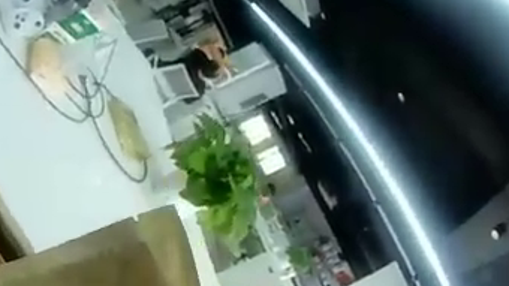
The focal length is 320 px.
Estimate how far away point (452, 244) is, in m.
3.002
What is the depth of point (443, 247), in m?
3.215
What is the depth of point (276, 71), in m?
5.360
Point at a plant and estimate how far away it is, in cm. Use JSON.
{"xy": [217, 163], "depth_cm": 84.2}
